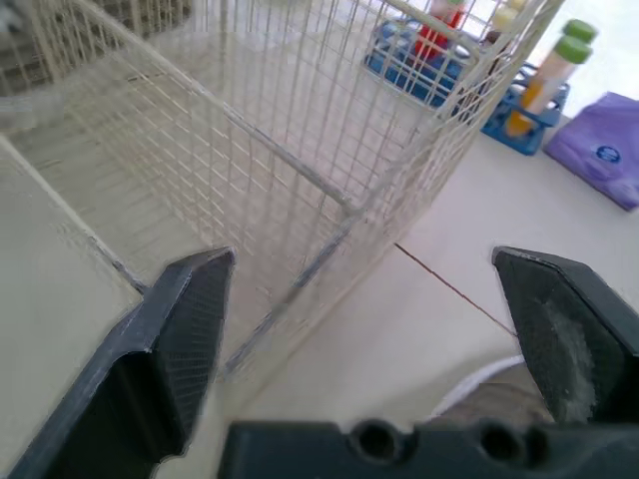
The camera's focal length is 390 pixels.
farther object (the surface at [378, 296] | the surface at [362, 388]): the surface at [378, 296]
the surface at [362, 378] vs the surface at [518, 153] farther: the surface at [518, 153]
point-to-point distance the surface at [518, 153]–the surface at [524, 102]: 0.057 m
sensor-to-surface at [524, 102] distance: 0.416 m
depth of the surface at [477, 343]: 0.279 m
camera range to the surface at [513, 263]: 0.092 m
